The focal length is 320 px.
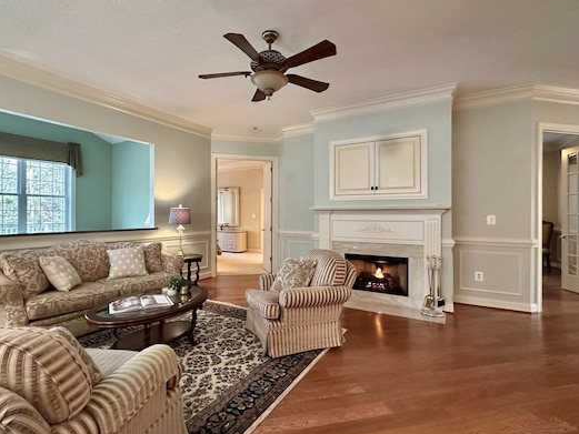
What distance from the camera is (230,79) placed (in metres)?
3.62

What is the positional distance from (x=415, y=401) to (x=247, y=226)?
26.6ft

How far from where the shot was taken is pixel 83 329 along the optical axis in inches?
117

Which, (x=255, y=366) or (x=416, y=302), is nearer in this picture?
(x=255, y=366)

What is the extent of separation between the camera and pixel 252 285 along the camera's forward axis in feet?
17.6

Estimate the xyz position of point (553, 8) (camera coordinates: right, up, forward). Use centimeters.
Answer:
(199, 159, 256)

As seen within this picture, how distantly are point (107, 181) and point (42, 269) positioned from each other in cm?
358

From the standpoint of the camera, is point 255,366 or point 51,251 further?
point 51,251

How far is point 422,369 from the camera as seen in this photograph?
2.63m

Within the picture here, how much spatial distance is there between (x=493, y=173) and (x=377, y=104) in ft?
5.79

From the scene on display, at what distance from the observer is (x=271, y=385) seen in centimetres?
229

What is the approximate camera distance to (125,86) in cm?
377

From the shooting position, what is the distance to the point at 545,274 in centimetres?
670

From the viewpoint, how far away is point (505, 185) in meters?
4.34

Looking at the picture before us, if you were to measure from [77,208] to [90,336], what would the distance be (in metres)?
3.60

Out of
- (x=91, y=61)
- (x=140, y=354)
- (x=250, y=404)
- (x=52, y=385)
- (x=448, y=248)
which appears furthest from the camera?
(x=448, y=248)

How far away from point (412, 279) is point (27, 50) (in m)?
5.01

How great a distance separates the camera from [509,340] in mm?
3280

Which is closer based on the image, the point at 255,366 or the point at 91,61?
the point at 255,366

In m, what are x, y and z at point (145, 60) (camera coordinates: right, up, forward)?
(-1.49, 1.61, 3.12)

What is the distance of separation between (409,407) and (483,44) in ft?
10.3

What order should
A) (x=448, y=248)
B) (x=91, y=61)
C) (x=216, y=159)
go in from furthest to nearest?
(x=216, y=159) → (x=448, y=248) → (x=91, y=61)

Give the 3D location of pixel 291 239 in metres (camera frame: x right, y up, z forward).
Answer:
(0.02, -0.41, 5.99)
